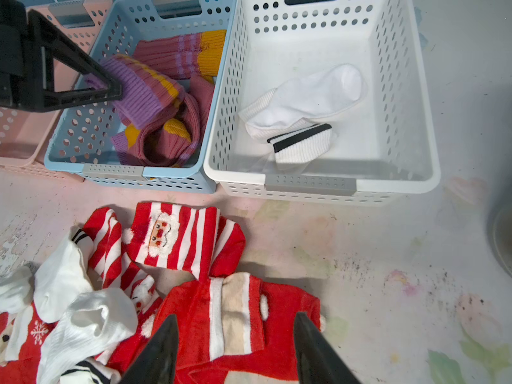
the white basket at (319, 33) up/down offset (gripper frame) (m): 0.157 up
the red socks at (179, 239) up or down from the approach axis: down
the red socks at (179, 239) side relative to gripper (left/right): left
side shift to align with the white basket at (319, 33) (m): 0.142 to the right
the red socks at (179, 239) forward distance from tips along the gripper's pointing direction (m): 0.166
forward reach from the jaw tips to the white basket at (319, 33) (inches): 14.4
